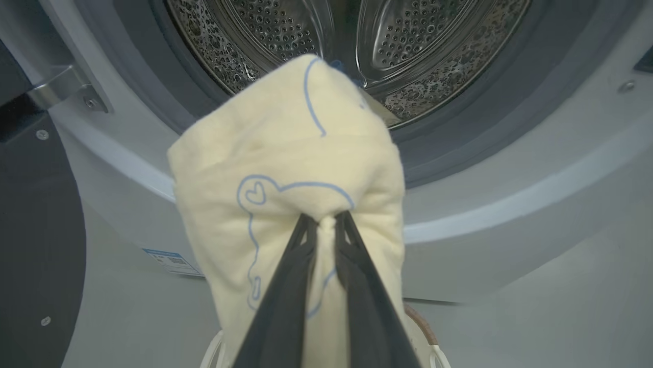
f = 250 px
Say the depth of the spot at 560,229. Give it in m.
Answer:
0.251 m
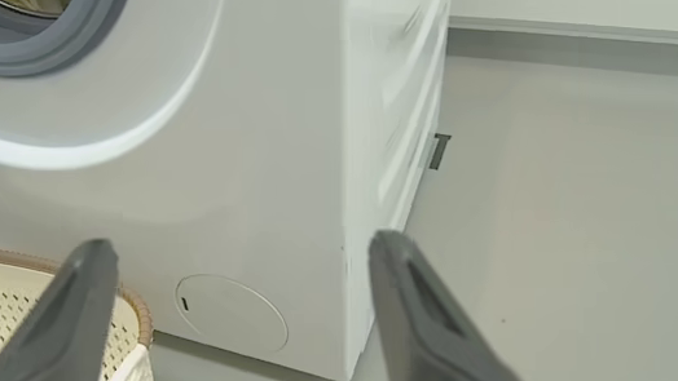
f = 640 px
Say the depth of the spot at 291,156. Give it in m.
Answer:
0.420 m
